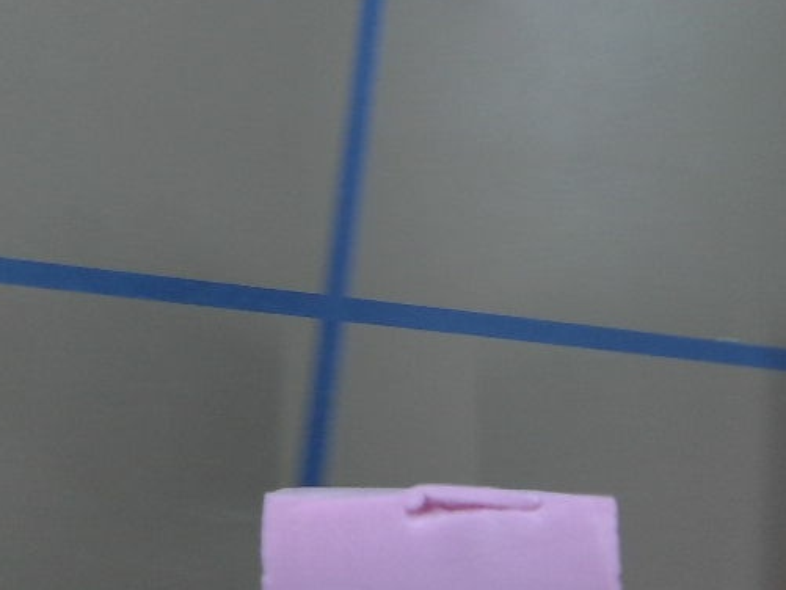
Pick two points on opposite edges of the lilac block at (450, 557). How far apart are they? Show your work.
Actual span: about 6.9 cm
Endpoints: (264, 557), (618, 557)
Span in pixels = 618 - 264 = 354 px
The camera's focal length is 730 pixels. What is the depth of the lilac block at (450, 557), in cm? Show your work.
Depth = focal length * actual span / span in pixels = 730 * 6.9 / 354 = 14.2 cm
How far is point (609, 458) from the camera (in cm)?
27.8
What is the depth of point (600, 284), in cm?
29.8
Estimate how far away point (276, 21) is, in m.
0.308
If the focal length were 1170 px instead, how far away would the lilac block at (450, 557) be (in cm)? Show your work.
Depth = focal length * actual span / span in pixels = 1170 * 6.9 / 354 = 22.8 cm
